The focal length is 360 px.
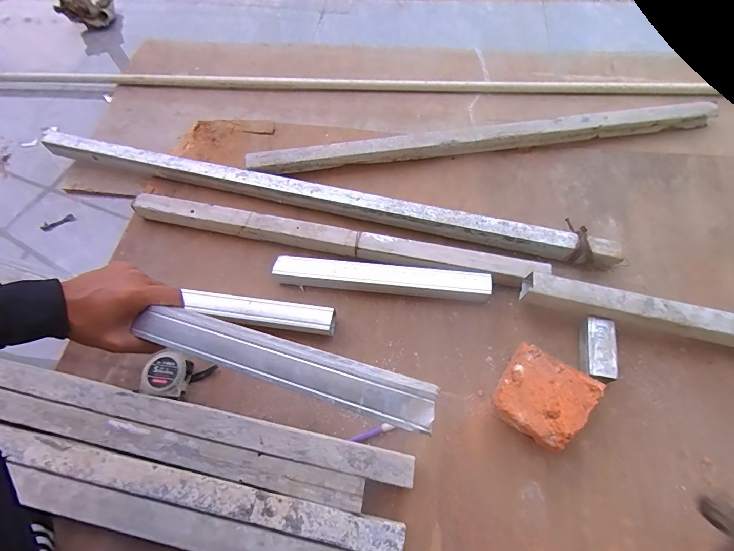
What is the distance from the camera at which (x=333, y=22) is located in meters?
1.015

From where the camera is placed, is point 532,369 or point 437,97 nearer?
point 532,369

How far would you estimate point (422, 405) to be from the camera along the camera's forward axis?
0.959ft

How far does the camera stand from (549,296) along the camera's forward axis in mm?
521

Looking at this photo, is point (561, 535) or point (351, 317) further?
point (351, 317)

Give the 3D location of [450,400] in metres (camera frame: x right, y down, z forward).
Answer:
(0.120, 0.180, 0.525)

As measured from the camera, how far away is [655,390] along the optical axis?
20.30 inches

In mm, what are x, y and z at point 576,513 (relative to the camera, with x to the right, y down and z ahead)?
(264, 298, 458)

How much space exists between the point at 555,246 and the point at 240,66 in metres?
0.815

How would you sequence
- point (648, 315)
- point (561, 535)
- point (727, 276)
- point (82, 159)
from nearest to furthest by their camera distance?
point (561, 535)
point (648, 315)
point (727, 276)
point (82, 159)

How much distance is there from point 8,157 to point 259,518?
38.13 inches

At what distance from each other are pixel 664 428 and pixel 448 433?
29.3 centimetres

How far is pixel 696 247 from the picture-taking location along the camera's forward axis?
613 millimetres

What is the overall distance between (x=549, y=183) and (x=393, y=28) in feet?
2.043

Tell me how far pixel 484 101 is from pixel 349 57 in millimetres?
359

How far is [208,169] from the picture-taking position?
68.4 cm

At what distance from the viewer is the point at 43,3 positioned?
1057mm

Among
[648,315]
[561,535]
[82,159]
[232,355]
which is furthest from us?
[82,159]

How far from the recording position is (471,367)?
54.4cm

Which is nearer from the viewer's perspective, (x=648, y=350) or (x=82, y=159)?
(x=648, y=350)

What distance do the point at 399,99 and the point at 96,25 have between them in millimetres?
895

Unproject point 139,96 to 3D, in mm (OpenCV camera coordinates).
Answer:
(-554, -435, 889)

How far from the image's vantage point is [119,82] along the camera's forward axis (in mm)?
887
